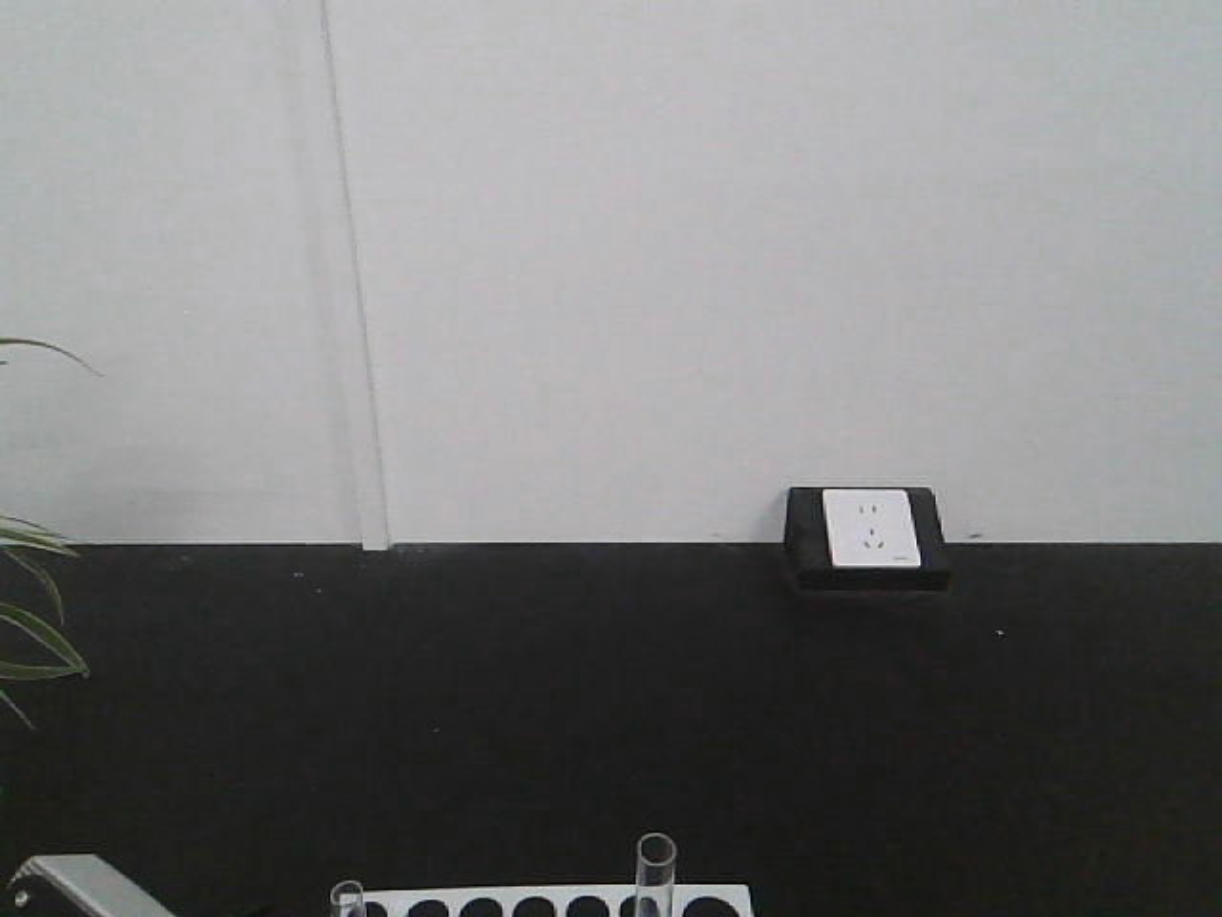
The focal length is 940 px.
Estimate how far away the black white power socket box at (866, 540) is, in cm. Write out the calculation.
Opposite edges: (866, 488), (866, 591)
Physical size: about 10.6 cm
Apparent size = 591 - 488 = 103 px
Depth = focal length * physical size / apparent size = 940 * 10.6 / 103 = 96.7 cm
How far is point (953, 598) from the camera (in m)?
0.922
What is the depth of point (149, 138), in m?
0.836
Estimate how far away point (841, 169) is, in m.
0.847
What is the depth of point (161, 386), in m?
0.941
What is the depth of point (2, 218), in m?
0.859
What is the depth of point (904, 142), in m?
0.839
